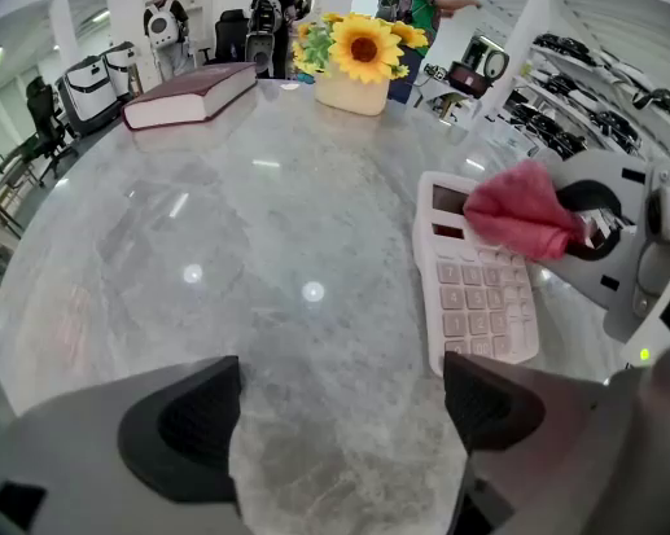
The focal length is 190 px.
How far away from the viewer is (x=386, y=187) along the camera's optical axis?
18.7 centimetres

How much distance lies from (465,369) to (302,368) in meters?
0.084

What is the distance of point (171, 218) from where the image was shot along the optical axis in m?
0.131

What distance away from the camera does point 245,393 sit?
0.296 ft

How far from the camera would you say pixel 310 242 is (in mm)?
141

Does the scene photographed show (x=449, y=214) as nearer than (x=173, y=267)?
No

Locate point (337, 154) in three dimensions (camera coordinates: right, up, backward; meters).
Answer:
(0.002, 0.127, -0.201)

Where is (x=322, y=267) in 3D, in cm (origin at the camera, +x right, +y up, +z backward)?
(-0.9, 0.0, -13.2)

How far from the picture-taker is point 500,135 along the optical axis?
1.442 m

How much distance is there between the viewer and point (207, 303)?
0.109 metres

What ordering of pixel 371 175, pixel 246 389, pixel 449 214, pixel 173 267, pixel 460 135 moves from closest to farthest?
pixel 246 389 < pixel 173 267 < pixel 449 214 < pixel 371 175 < pixel 460 135

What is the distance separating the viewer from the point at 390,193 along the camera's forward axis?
0.600 ft

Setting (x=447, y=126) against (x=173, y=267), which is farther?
(x=447, y=126)

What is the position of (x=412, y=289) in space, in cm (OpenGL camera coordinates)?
(5.6, -1.6, -13.5)

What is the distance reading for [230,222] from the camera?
5.43 inches

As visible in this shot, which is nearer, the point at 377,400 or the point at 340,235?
the point at 377,400

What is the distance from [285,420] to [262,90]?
19.02 inches

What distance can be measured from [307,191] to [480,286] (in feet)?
0.523

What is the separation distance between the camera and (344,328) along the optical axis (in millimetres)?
116

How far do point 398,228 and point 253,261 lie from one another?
0.119 m

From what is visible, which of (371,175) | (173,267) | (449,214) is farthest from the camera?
(371,175)

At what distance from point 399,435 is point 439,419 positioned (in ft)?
0.095

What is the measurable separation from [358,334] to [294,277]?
0.177 feet
